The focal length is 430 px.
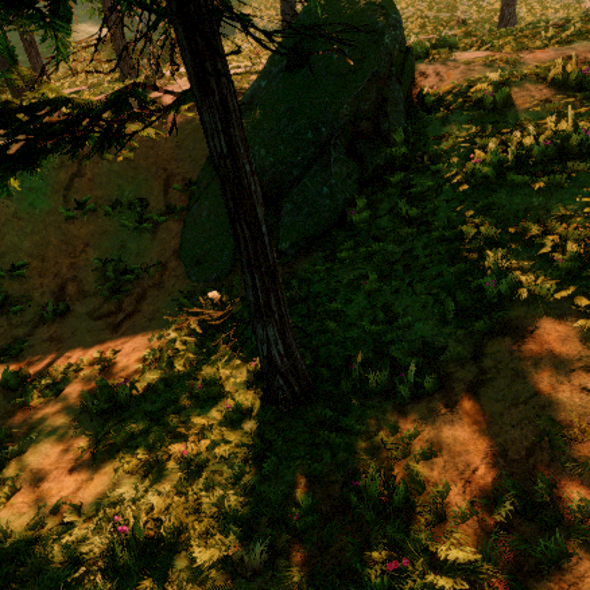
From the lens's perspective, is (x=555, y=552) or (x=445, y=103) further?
(x=445, y=103)

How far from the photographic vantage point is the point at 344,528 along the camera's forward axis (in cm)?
401

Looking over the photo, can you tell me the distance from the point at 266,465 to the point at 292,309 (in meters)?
3.19

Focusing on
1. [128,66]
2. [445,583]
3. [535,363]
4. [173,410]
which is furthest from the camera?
[128,66]

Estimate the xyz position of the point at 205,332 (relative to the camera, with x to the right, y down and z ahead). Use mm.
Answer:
(-1623, 664, 7630)

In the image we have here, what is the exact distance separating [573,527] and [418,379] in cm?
201

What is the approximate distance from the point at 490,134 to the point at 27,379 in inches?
362

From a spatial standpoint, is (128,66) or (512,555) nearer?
(512,555)

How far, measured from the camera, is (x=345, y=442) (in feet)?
15.8

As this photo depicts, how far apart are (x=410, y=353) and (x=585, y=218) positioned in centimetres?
297

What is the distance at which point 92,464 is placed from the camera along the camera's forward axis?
5.20 meters

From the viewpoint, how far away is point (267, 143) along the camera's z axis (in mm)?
8460

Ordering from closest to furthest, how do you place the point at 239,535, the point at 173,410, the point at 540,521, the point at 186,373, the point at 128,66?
1. the point at 540,521
2. the point at 239,535
3. the point at 173,410
4. the point at 186,373
5. the point at 128,66

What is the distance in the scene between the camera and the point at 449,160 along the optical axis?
7.78 meters

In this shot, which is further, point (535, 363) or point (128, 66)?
point (128, 66)

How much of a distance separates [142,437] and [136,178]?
6857 mm

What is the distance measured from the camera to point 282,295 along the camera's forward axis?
16.9ft

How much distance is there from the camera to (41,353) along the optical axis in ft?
26.7

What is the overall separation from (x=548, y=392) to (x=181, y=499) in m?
4.02

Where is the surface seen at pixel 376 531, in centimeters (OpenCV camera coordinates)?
(72, 213, 393)

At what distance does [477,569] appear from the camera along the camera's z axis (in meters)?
3.43

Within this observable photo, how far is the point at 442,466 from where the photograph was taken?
14.3 feet

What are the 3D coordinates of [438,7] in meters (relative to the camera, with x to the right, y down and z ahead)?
(9.07, -18.37, 28.19)
